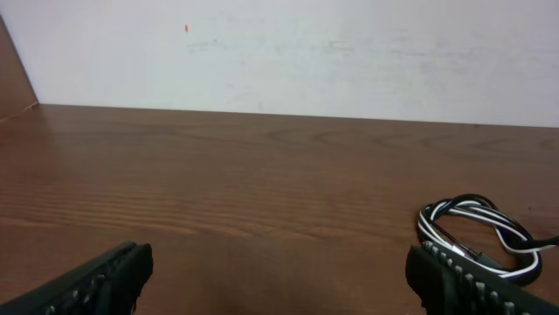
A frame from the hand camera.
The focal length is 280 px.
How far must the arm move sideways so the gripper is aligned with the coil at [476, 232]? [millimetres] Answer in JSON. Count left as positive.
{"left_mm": -235}
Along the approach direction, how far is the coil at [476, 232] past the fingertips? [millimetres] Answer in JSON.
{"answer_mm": 194}
